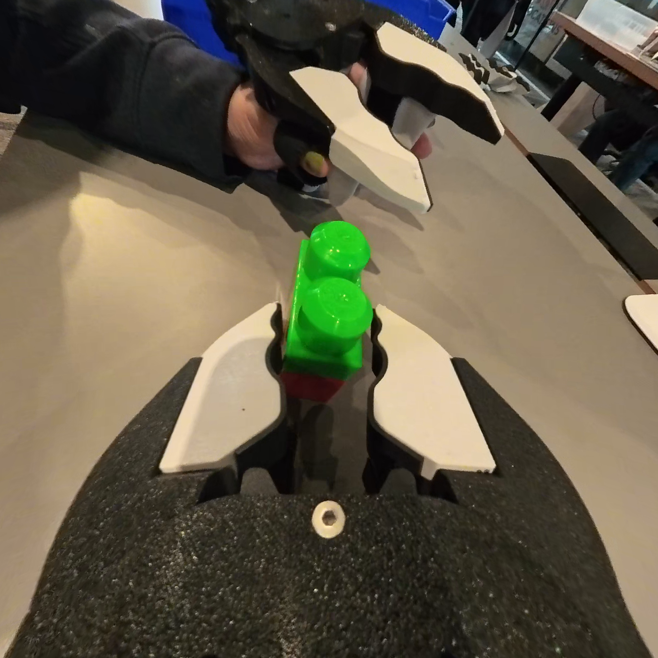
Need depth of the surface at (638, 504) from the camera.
about 0.176 meters
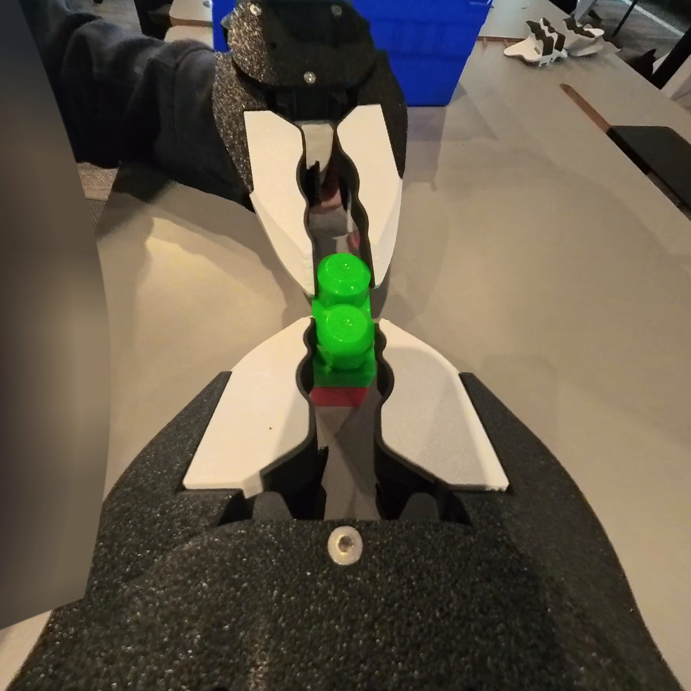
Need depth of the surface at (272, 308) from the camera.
about 0.219 meters
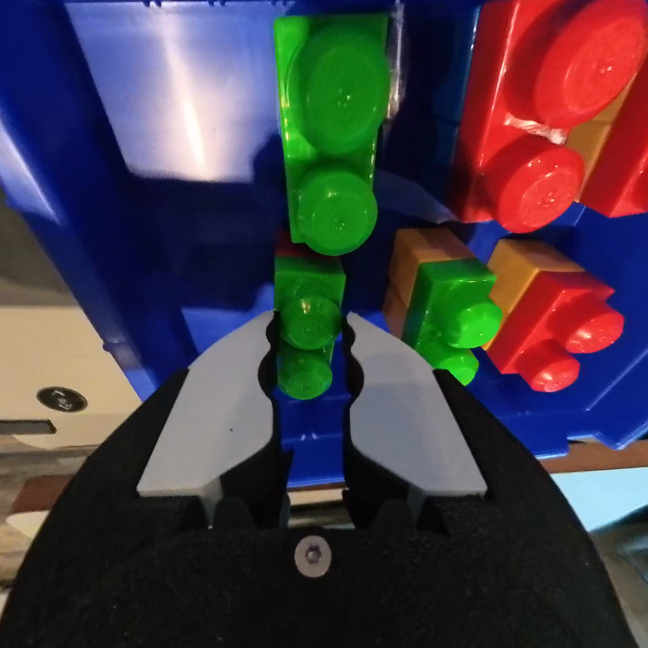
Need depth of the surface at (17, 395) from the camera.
about 0.239 meters
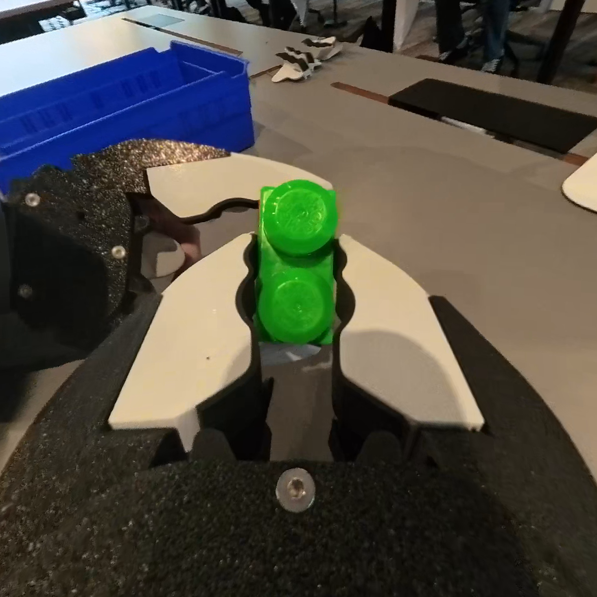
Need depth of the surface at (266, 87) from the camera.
about 0.563 meters
